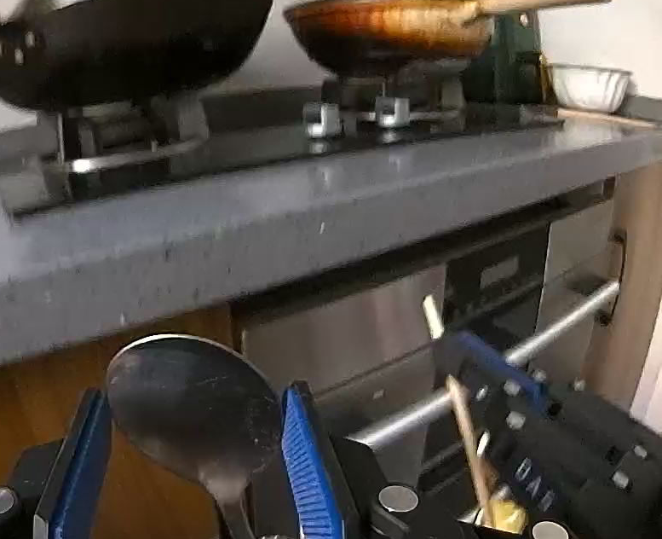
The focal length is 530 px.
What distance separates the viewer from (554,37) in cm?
106.9

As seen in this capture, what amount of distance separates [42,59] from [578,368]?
81.1 cm

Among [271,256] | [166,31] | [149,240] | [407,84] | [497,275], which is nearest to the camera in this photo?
[149,240]

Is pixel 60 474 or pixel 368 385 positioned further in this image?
pixel 368 385

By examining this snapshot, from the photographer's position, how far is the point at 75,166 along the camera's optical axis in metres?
0.444

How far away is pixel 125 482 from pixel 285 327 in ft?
0.505

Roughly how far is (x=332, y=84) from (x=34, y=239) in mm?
603

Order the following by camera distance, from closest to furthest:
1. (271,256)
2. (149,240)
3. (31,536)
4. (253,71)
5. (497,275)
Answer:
(31,536) → (149,240) → (271,256) → (497,275) → (253,71)

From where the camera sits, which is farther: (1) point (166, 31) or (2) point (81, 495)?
(1) point (166, 31)

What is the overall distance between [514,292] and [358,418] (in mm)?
229

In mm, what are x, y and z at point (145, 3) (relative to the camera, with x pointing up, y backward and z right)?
(223, -376, -143)

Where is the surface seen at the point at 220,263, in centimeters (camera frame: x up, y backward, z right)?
(0.3, -27.9, -6.0)

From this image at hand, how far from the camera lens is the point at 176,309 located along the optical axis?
271 millimetres

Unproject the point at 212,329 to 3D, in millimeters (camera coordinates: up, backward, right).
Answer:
(-38, -323, -74)

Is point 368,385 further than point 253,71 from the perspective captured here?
No

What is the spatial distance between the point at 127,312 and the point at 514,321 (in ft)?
1.450

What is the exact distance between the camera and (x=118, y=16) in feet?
1.218

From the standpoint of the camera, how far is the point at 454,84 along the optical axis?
0.753 meters

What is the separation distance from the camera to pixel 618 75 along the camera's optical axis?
0.858 meters

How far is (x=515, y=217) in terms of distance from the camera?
559mm

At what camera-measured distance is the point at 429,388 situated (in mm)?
493

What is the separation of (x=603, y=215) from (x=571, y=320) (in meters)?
0.188

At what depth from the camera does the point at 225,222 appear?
11.03 inches
